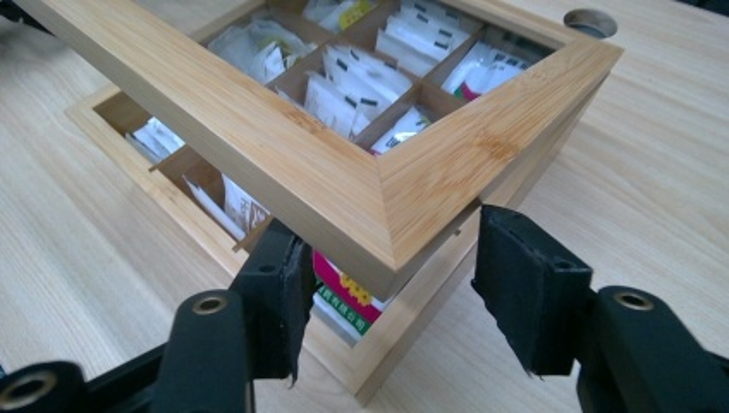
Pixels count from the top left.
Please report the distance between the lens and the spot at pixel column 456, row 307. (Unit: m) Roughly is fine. 0.22 meters
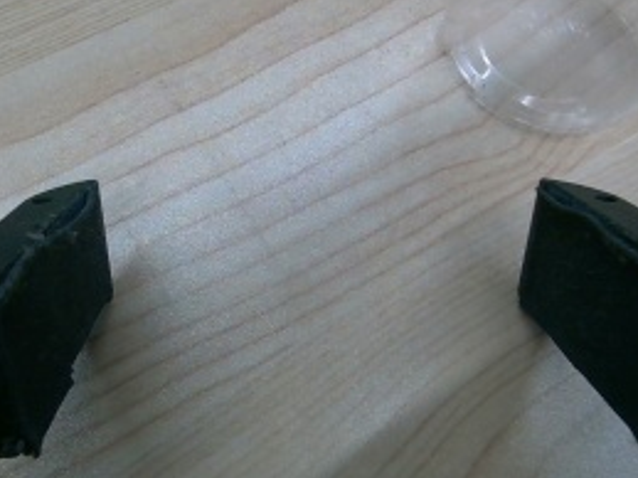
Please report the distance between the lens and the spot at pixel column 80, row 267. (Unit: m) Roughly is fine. 0.08 meters
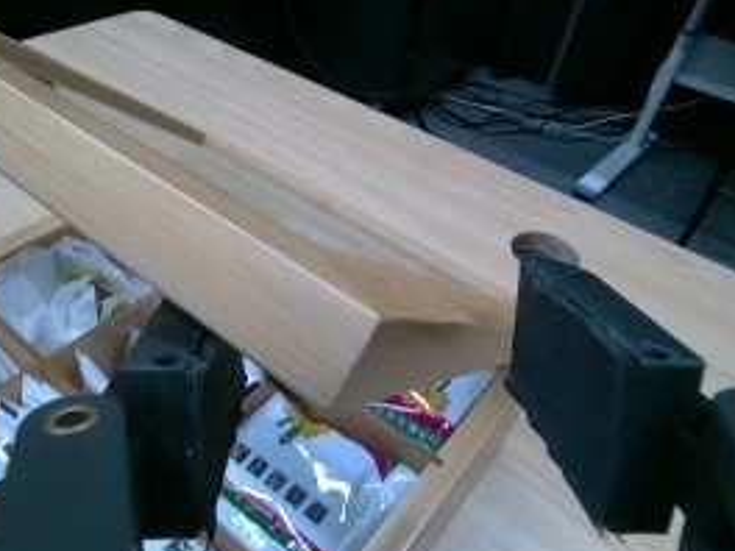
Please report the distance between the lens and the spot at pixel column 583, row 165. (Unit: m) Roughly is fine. 1.93 meters
